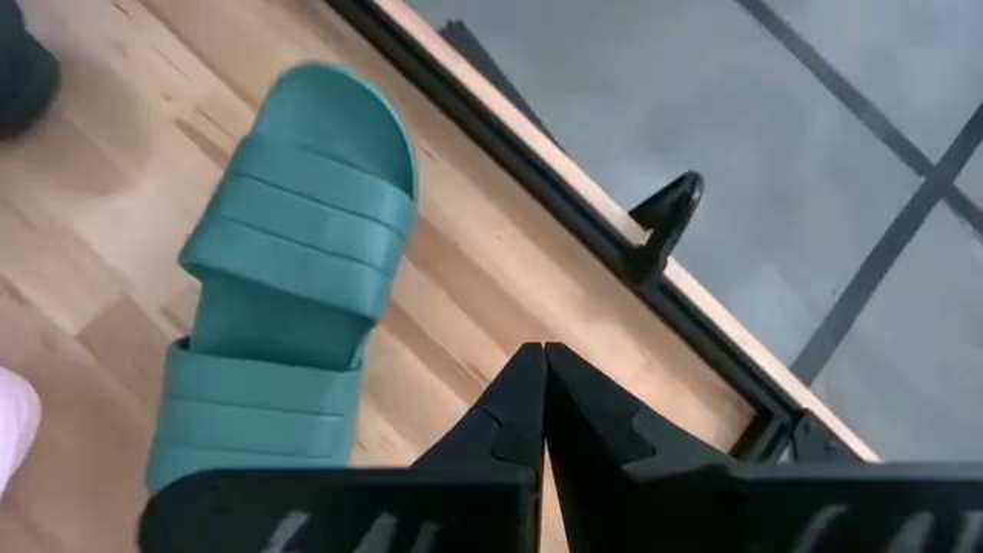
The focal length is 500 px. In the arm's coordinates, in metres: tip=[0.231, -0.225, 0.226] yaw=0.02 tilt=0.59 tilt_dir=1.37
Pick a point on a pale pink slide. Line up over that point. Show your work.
Pale pink slide: at (19, 397)
Going straight down, the gripper lands at: (464, 378)
Error right in the picture ~ -0.245 m
Error up in the picture ~ -0.014 m
Picture right, in the arm's axes = (cos(yaw), sin(yaw)) = (cos(0.02), sin(0.02)) = (1.000, 0.020)
Picture up, in the arm's axes = (-sin(yaw), cos(yaw)) = (-0.020, 1.000)
Move = error right * picture right + error up * picture up = -0.245 * (1.000, 0.020) + (-0.014) * (-0.020, 1.000) = (-0.245, -0.019) m
Target = tip + move = (0.231, -0.225) + (-0.245, -0.019) = (-0.014, -0.244) m
Length of the move = sqrt((-0.245)**2 + (-0.019)**2) = 0.246 m
Lined up to begin with (within 0.02 m)? 0.246 >= 0.02, so no
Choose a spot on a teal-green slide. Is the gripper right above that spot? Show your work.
Teal-green slide: at (295, 246)
Going straight down, the gripper lands at: (464, 378)
Error right in the picture ~ -0.095 m
Error up in the picture ~ 0.063 m
Picture right, in the arm's axes = (cos(yaw), sin(yaw)) = (cos(0.02), sin(0.02)) = (1.000, 0.020)
Picture up, in the arm's axes = (-sin(yaw), cos(yaw)) = (-0.020, 1.000)
Move = error right * picture right + error up * picture up = -0.095 * (1.000, 0.020) + 0.063 * (-0.020, 1.000) = (-0.096, 0.061) m
Target = tip + move = (0.231, -0.225) + (-0.096, 0.061) = (0.135, -0.164) m
Length of the move = sqrt((-0.096)**2 + 0.061**2) = 0.114 m
Lined up (within 0.02 m)? 0.114 >= 0.02, so no
